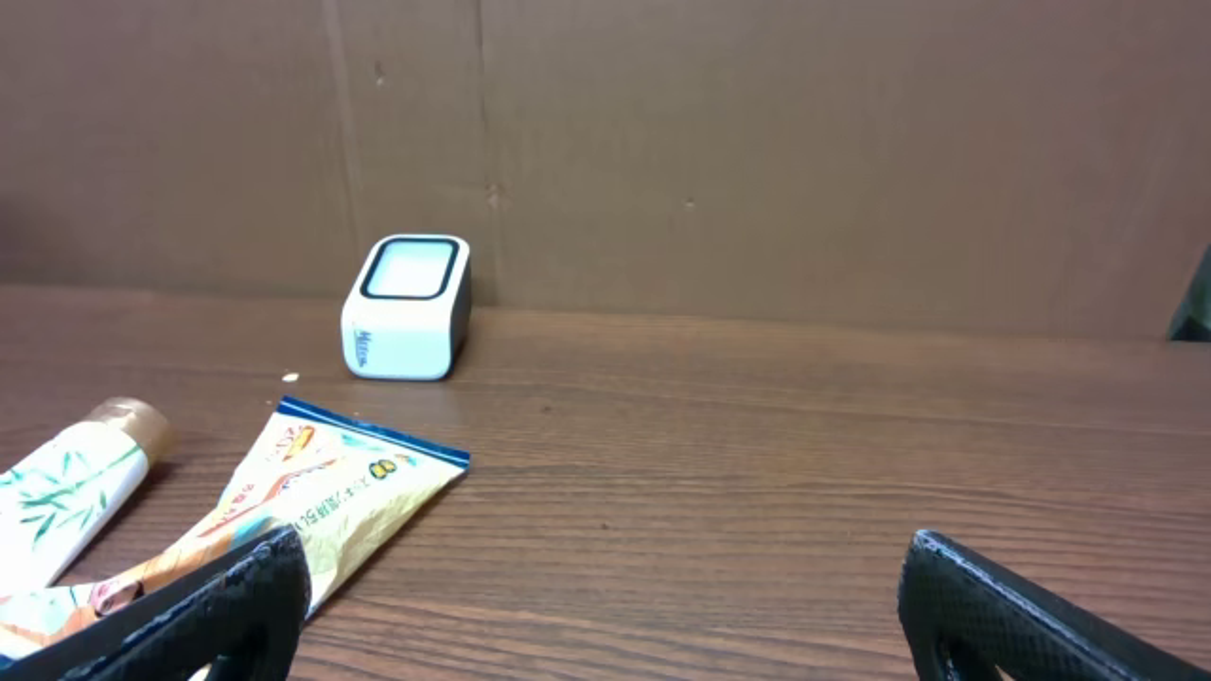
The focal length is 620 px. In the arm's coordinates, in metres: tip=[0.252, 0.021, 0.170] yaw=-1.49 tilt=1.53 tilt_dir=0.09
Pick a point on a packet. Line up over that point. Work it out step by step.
Packet: pixel (337, 475)
Where the gripper would land: below the image
Offset right in the image: about -0.139 m
Offset up in the image: about 0.185 m
Image right, in the arm's axes = (cos(yaw), sin(yaw)) = (cos(-1.49), sin(-1.49)) = (0.081, -0.997)
Image up, in the arm's axes = (-sin(yaw), cos(yaw)) = (0.997, 0.081)
Move = offset right * image right + offset up * image up = -0.139 * (0.081, -0.997) + 0.185 * (0.997, 0.081) = (0.173, 0.154) m
Goal = tip + move = (0.252, 0.021) + (0.173, 0.154) = (0.425, 0.175) m
Length of the move = sqrt(0.173^2 + 0.154^2) = 0.232 m
Lined up to begin with (within 0.02 m)? 0.232 >= 0.02, so no
